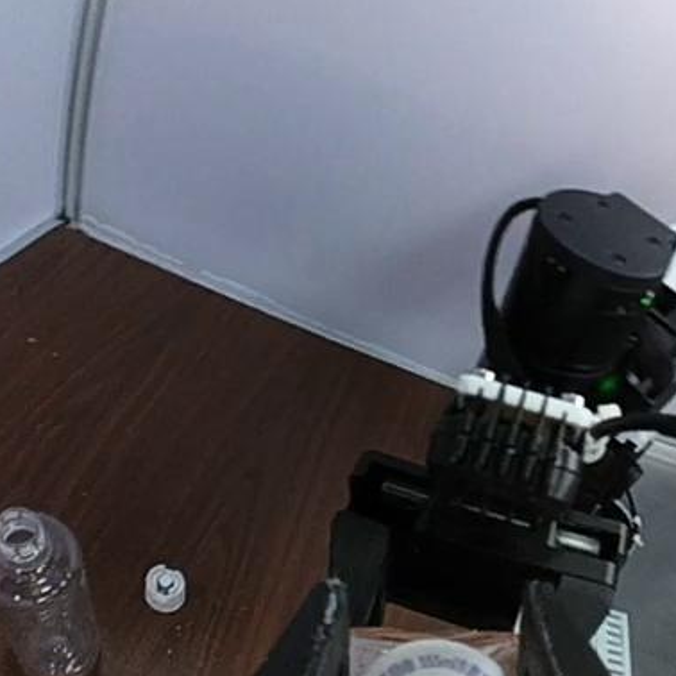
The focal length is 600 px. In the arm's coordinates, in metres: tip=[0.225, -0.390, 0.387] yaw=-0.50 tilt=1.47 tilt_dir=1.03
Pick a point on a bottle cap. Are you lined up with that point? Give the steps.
Bottle cap: pixel (433, 673)
Spot straight below the gripper: below the picture
Offset right in the picture ≈ -0.001 m
Offset up in the picture ≈ -0.013 m (measured in the arm's xy plane; from this camera angle, the point appears above the landing spot)
Picture right, in the arm's axes = (cos(yaw), sin(yaw)) = (cos(-0.50), sin(-0.50)) = (0.878, -0.479)
Picture up, in the arm's axes = (-sin(yaw), cos(yaw)) = (0.479, 0.878)
Move = offset right · picture right + offset up · picture up = -0.001 · (0.878, -0.479) + (-0.013) · (0.479, 0.878) = (-0.007, -0.011) m
Goal = tip + move = (0.225, -0.390) + (-0.007, -0.011) = (0.218, -0.401) m
Distance to move = √((-0.007)² + (-0.011)²) = 0.013 m
Lined up (within 0.02 m)? 0.013 < 0.02, so yes
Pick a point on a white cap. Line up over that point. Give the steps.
White cap: pixel (163, 580)
Spot straight below the gripper: below the picture
Offset right in the picture ≈ -0.103 m
Offset up in the picture ≈ 0.180 m
Picture right, in the arm's axes = (cos(yaw), sin(yaw)) = (cos(-0.50), sin(-0.50)) = (0.878, -0.479)
Picture up, in the arm's axes = (-sin(yaw), cos(yaw)) = (0.479, 0.878)
Move = offset right · picture right + offset up · picture up = -0.103 · (0.878, -0.479) + 0.180 · (0.479, 0.878) = (-0.004, 0.207) m
Goal = tip + move = (0.225, -0.390) + (-0.004, 0.207) = (0.221, -0.183) m
Distance to move = √((-0.004)² + 0.207²) = 0.207 m
Lined up before moving (within 0.02 m)? 0.207 ≥ 0.02, so no
